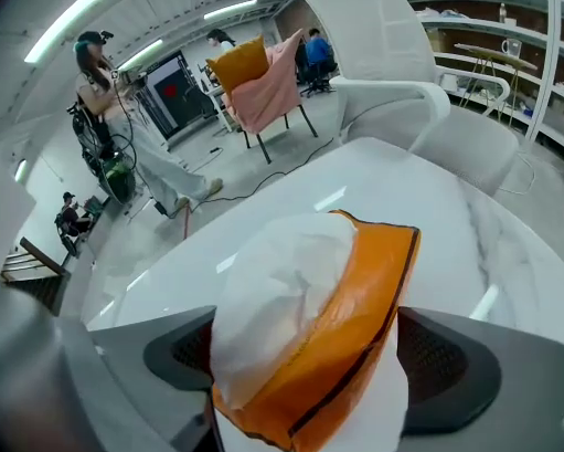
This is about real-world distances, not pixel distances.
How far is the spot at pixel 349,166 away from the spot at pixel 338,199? about 80 millimetres
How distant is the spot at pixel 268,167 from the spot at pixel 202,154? about 1691 millimetres
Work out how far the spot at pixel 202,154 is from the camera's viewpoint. about 2375 millimetres
